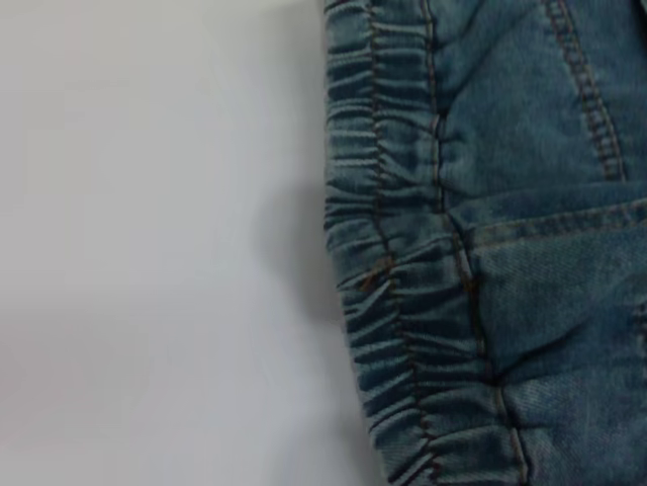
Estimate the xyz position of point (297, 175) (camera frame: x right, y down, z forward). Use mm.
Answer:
(-7, -26, 228)

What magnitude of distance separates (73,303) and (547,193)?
0.535 ft

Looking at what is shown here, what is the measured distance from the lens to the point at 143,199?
0.226m

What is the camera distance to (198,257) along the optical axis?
0.714 feet

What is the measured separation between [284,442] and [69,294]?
8.9cm

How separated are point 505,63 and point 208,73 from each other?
0.370 ft

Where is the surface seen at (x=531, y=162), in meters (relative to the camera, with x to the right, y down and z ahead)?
(0.073, -0.028, 0.212)

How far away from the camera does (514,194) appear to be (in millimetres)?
206

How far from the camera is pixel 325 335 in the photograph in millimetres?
206

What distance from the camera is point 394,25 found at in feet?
0.767

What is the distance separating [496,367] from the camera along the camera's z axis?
0.624 feet

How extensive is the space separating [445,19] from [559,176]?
7.5cm

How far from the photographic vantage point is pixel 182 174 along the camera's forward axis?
0.750 ft

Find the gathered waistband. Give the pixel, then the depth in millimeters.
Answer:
(394, 274), 201 millimeters

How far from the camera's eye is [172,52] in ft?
0.809
